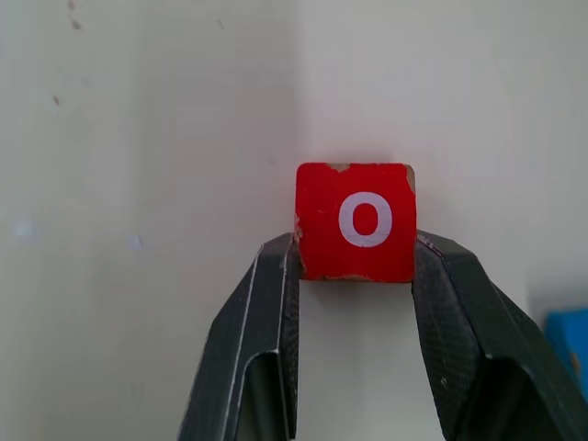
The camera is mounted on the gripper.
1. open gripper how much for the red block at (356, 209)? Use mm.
roughly 32mm
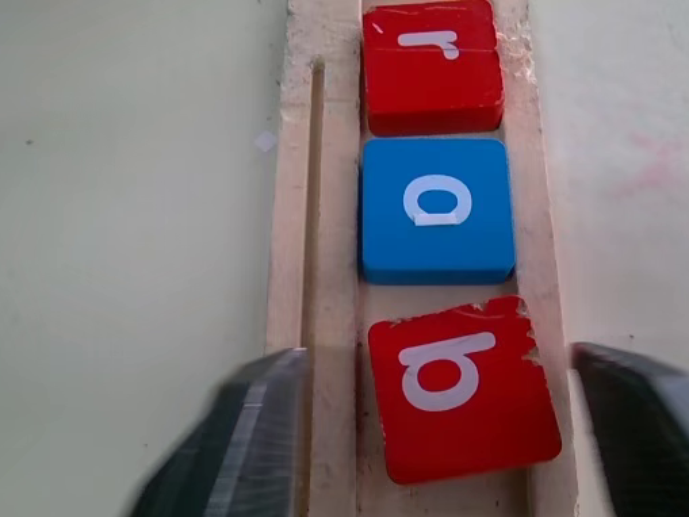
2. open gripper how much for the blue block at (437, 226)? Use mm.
roughly 31mm
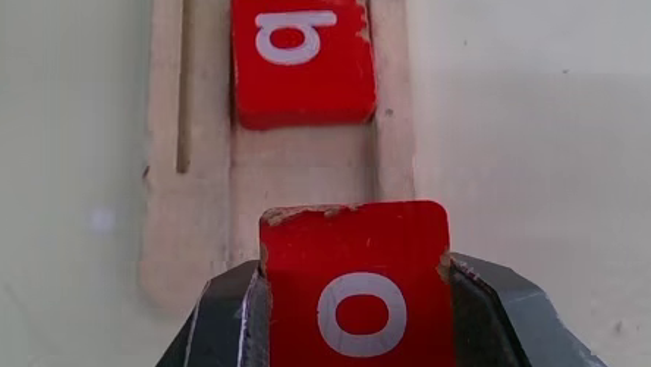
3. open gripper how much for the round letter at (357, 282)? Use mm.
roughly 14mm
